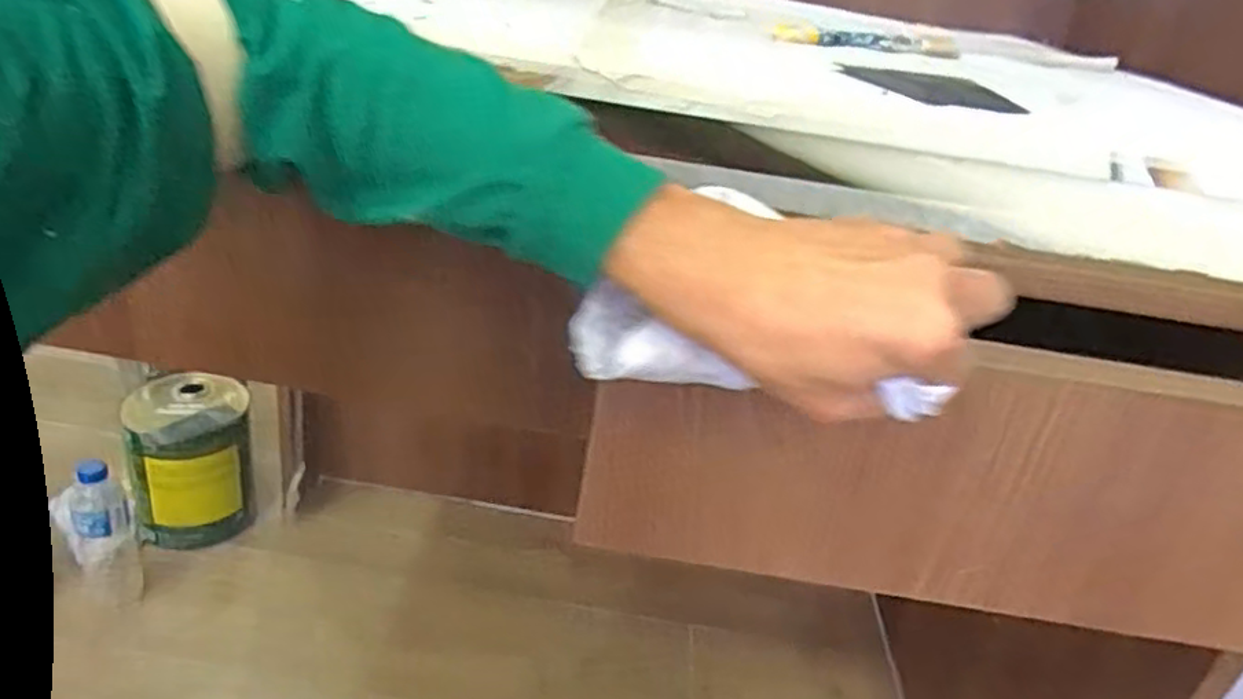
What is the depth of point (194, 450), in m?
1.077
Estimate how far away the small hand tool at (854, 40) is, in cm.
64.1
